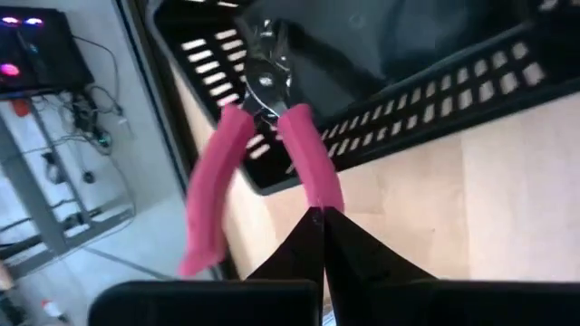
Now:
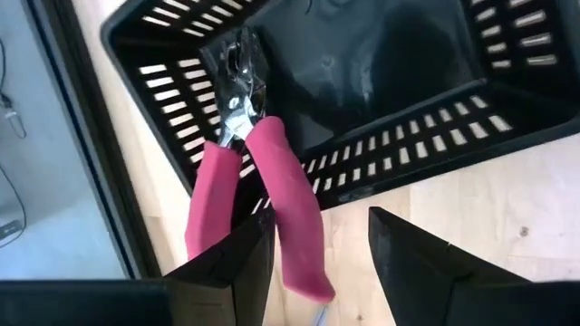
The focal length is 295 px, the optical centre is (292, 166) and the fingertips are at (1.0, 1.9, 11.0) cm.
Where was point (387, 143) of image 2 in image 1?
[416, 101]
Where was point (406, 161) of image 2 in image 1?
[429, 119]
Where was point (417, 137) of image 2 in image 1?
[446, 93]
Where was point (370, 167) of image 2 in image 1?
[394, 126]
